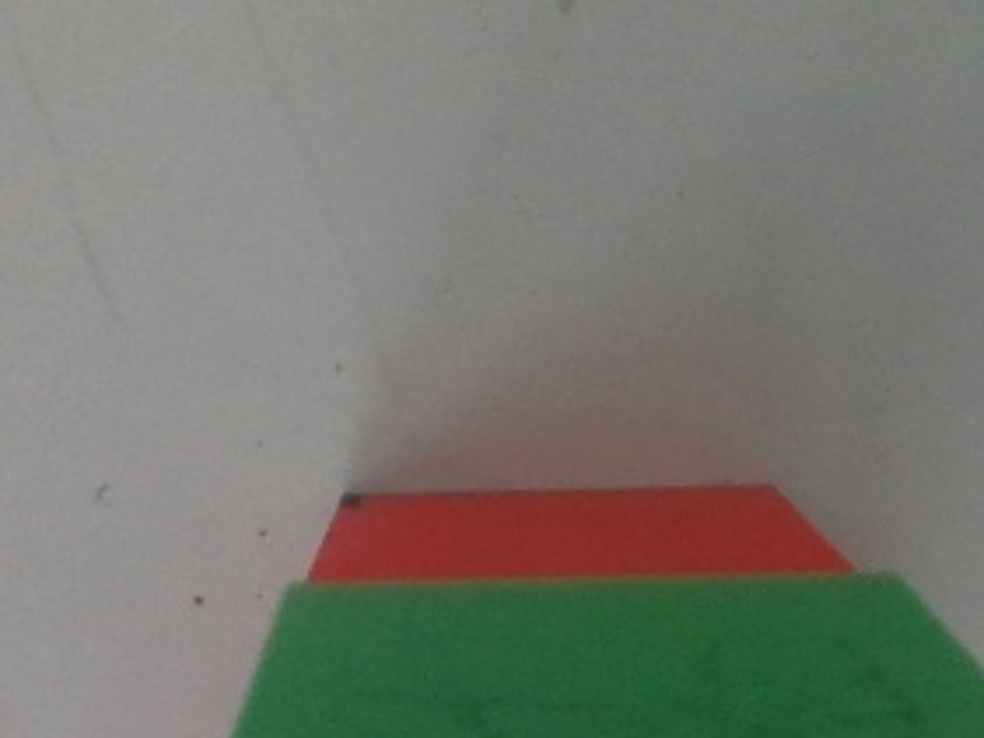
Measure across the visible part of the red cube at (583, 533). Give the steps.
Real size ≈ 5.4 cm
Opposite edges: (323, 539), (816, 529)
Size in the image = √((816 - 323)² + (539 - 529)²) = 493 px
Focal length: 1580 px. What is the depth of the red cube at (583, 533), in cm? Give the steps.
Depth = focal length · real size / size in the image = 1580 · 5.4 / 493 = 17.3 cm
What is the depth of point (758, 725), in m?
0.106
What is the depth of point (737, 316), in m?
0.177
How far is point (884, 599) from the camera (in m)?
0.139
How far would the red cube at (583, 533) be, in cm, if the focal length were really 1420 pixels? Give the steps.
Depth = focal length · real size / size in the image = 1420 · 5.4 / 493 = 15.6 cm
